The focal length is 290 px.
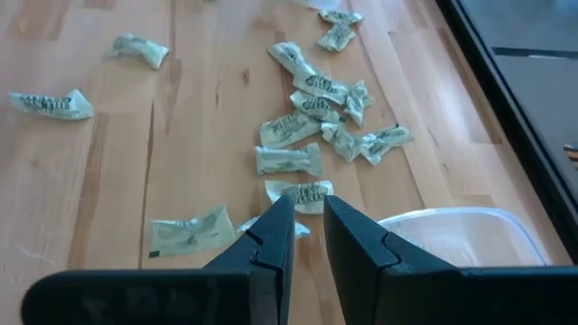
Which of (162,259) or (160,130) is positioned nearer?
(162,259)

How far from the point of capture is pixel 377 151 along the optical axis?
0.883ft

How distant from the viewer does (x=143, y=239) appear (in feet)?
0.677

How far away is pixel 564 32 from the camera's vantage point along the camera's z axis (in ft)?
6.902

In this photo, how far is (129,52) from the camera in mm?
275

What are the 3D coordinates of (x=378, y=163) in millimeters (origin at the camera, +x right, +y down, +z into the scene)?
(84, 3, 269)

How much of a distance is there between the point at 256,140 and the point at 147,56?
0.129 meters

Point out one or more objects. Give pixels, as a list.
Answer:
- clear bin [461, 236]

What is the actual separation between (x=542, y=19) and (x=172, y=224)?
9.708ft

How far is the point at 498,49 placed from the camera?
188.2cm

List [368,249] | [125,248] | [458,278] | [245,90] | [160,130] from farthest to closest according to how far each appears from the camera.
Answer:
[245,90] > [160,130] > [125,248] > [368,249] > [458,278]

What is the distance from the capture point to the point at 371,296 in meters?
0.067

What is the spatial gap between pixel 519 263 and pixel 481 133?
132 mm

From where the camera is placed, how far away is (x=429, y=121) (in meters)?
0.304

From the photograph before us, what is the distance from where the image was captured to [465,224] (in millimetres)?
255

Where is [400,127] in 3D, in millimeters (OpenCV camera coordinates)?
(108, -32, 280)

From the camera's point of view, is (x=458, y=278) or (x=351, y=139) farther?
(x=351, y=139)

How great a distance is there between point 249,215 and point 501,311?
7.88 inches
